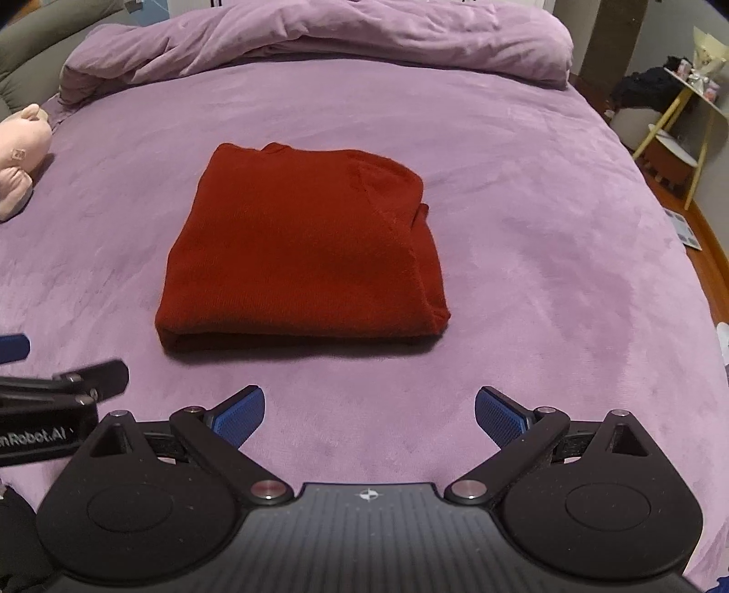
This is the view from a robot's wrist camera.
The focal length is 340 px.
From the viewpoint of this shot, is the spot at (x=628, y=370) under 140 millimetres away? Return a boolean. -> False
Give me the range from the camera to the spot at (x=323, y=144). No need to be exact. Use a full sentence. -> The spot at (x=323, y=144) is at a depth of 17 inches.
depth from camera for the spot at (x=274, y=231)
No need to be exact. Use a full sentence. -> From where the picture was taken, the spot at (x=274, y=231) is about 10 inches away.
